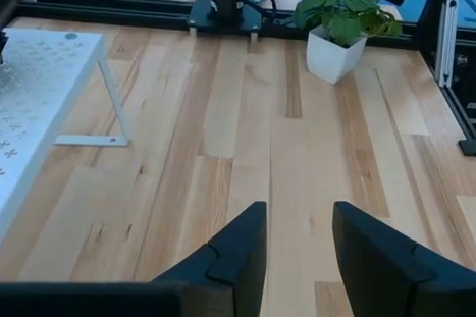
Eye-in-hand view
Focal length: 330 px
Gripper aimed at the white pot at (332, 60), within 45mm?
No.
